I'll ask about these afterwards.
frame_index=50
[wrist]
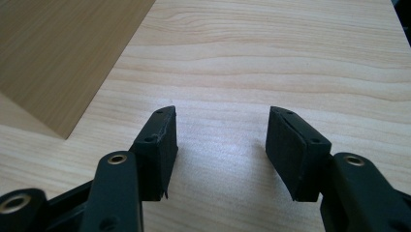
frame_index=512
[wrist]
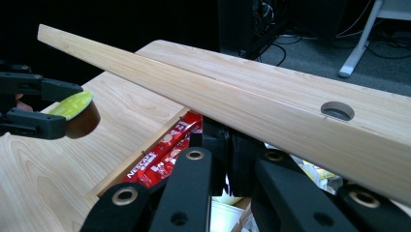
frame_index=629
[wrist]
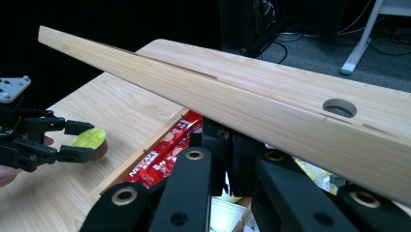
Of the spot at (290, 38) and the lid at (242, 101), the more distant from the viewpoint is the spot at (290, 38).
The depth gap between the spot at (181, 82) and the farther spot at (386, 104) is 9.9 inches.
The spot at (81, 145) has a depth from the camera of 12.1 inches.
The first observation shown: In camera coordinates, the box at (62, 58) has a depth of 3.9 inches.
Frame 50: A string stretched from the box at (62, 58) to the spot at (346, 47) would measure 7.0 inches.
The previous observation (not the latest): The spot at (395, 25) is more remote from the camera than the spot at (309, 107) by 47.7 inches.
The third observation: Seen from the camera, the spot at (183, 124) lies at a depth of 10.8 inches.
